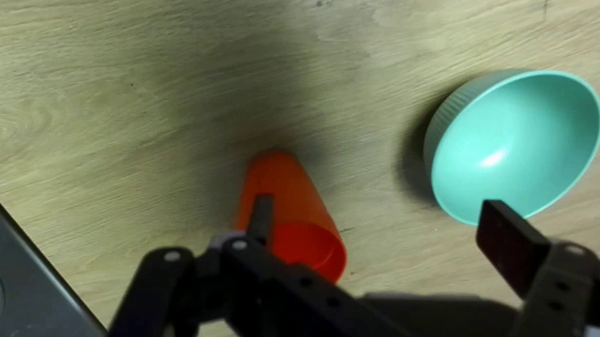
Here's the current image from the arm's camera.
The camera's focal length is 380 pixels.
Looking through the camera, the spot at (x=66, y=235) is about 38.5 centimetres away.
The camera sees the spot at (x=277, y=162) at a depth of 34.1 centimetres.
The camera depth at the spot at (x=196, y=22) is 30.8 centimetres.
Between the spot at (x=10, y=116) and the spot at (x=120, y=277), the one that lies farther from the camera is the spot at (x=120, y=277).
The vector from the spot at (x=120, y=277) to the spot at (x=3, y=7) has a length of 27.8 centimetres.
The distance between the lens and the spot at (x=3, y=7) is 28.3 centimetres.
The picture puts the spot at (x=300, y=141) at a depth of 37.4 centimetres.
